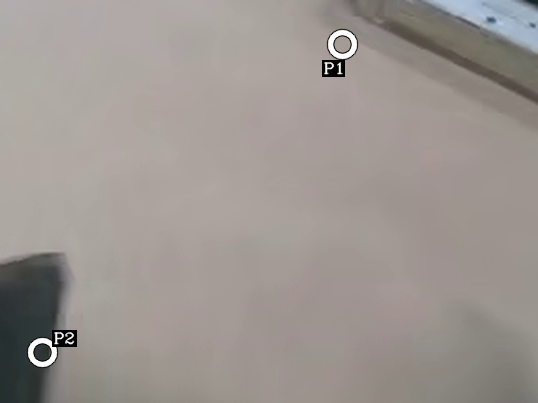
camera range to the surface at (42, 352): 3 in
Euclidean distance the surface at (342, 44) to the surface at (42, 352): 4 in
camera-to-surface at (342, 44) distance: 7 in
